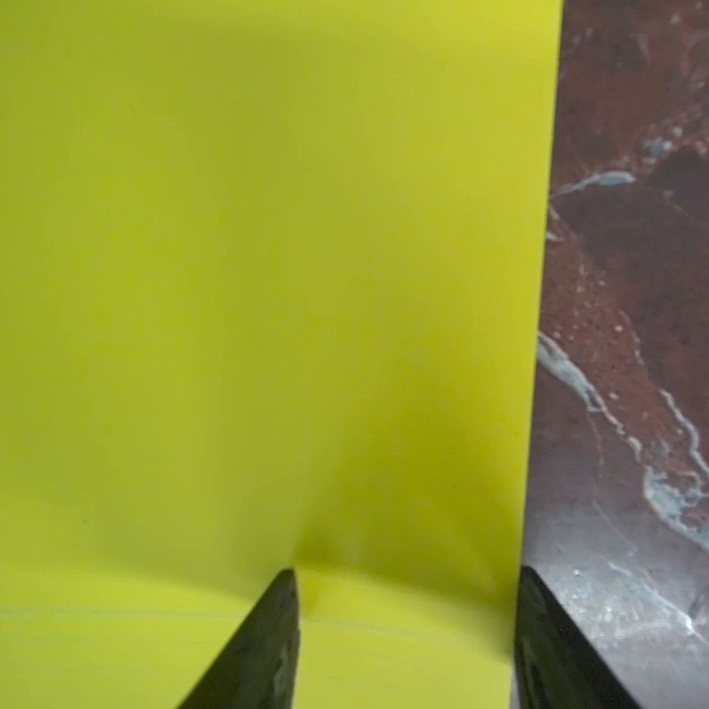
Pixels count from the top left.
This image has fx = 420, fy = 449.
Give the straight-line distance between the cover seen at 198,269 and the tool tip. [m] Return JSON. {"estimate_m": 0.079}
